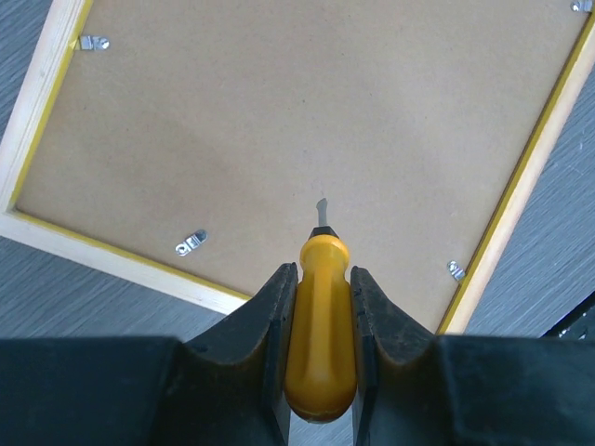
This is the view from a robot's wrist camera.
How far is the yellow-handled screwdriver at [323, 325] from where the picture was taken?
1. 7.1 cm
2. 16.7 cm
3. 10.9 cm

3

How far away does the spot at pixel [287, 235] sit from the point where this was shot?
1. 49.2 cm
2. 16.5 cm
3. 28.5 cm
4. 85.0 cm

3

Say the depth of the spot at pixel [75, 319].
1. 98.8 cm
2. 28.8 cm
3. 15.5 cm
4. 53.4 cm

2

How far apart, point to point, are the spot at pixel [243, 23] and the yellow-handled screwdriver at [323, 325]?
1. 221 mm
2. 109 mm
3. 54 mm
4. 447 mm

1

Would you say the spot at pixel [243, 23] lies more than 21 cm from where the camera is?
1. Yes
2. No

1

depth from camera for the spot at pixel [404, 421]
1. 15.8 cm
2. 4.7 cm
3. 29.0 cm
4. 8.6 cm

2

